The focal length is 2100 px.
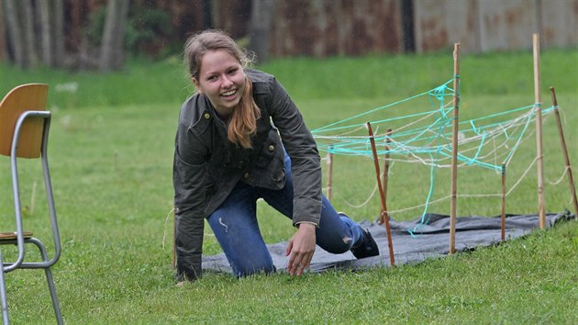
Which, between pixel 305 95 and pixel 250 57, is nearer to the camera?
pixel 250 57

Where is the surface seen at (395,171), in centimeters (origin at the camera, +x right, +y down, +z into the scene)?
(123, 10, 2405)

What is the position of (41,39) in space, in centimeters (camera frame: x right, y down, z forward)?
(-582, -290, 4931)

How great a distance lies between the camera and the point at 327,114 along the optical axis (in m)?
34.7

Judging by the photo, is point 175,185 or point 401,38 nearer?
point 175,185

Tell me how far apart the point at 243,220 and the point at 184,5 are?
3871cm

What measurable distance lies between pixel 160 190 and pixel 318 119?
33.0 ft

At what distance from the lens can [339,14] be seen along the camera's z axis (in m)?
49.1

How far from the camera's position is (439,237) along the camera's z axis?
1470 cm

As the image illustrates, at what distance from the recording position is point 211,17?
50.4m

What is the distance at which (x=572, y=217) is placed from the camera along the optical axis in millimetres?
14945

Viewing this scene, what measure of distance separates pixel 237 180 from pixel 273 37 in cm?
3699

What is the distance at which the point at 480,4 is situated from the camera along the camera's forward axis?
151 feet

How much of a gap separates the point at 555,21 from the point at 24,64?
12012 mm

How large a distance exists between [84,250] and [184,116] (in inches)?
162

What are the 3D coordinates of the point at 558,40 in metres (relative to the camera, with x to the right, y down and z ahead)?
(5.88, -2.65, 45.75)

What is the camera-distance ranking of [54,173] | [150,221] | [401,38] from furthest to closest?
[401,38]
[54,173]
[150,221]

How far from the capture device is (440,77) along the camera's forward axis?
40.7 meters

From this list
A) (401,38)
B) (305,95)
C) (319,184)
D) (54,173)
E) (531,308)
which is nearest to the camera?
(531,308)

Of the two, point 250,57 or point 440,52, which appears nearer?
point 250,57

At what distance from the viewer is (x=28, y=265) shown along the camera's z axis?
9031 millimetres

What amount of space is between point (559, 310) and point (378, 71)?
3334cm

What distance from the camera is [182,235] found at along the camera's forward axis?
12.1m
